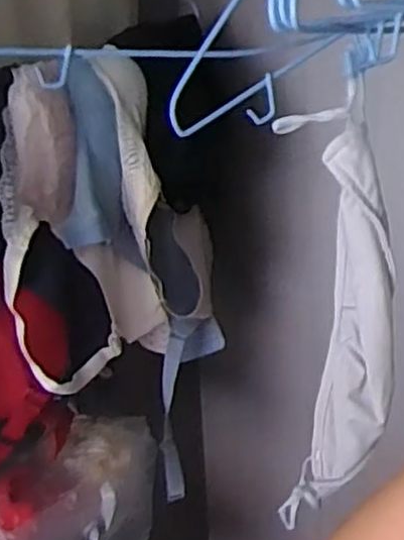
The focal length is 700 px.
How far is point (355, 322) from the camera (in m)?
0.43
